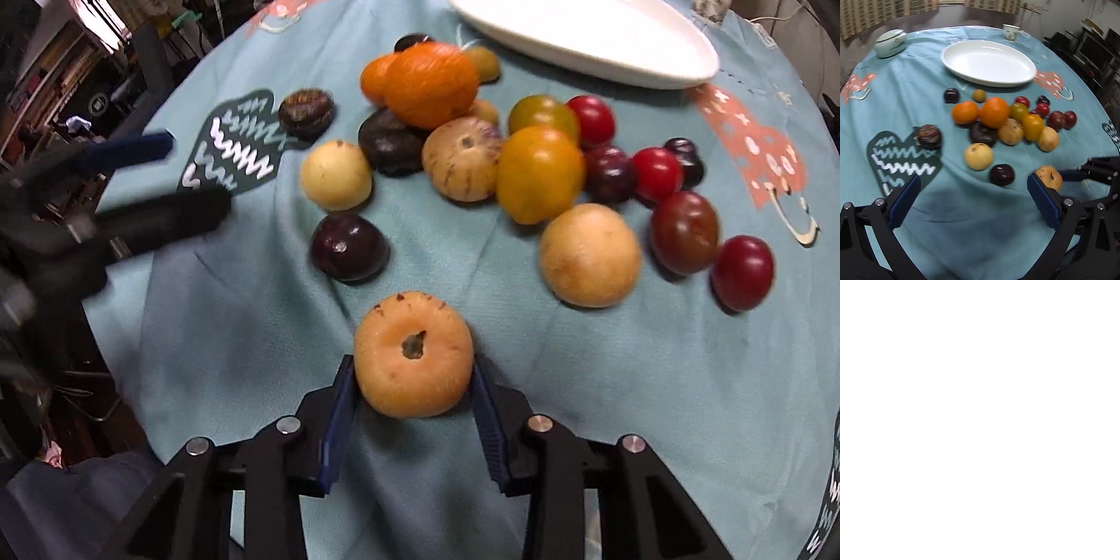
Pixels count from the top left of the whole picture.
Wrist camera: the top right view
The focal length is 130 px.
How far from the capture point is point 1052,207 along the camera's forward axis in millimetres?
68

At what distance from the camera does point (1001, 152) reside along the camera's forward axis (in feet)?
0.670

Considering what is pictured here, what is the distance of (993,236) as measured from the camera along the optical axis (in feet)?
0.460

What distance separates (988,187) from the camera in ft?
0.568

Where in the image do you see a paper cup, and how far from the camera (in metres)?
(1010, 32), 0.415 metres

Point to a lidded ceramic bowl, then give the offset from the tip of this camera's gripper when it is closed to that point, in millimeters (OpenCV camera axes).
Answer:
[890, 43], offset (-291, -357, 150)

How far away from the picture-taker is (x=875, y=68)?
27.4 centimetres

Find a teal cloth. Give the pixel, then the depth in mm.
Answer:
[965, 226], 145 mm

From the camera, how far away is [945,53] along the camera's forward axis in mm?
286

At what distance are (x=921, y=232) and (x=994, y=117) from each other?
0.187 meters

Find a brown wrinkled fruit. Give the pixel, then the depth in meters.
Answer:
[929, 136], 0.181 meters

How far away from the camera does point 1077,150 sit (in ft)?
0.754

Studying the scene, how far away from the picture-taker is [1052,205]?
6.9 centimetres

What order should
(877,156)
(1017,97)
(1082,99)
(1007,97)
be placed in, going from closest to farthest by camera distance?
(877,156) < (1017,97) < (1007,97) < (1082,99)

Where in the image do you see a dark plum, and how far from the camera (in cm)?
(1002, 178), 16.7 cm

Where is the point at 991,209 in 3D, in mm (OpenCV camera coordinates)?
(16, 93, 160)

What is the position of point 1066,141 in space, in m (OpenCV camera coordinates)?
(0.182, 0.004, 0.237)

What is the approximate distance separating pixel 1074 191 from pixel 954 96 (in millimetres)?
283

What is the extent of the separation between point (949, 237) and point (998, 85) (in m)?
0.273

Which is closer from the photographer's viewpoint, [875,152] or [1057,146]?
[875,152]

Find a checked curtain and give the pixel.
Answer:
(887, 15)

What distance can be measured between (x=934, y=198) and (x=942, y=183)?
0.024 m

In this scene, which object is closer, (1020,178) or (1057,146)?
(1020,178)
